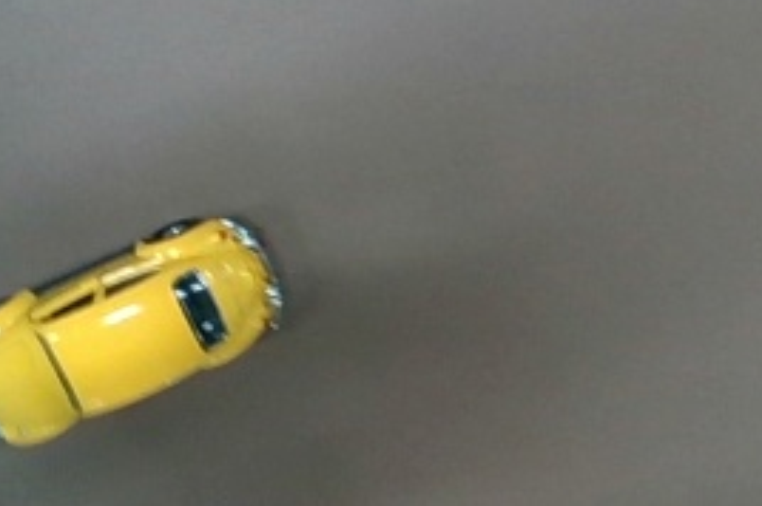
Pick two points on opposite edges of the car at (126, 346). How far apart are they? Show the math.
Real size ≈ 4.5 cm
Edge pixels: (92, 266), (148, 397)
Apparent size = √((148 - 92)² + (397 - 266)²) = 142 px
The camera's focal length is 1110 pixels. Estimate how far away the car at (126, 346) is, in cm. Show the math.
Depth = focal length × real size / apparent size = 1110 × 4.5 / 142 = 35.2 cm
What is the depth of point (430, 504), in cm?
39.3
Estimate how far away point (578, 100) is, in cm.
36.4
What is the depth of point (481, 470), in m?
0.391
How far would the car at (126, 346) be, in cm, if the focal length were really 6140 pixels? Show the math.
Depth = focal length × real size / apparent size = 6140 × 4.5 / 142 = 194.6 cm
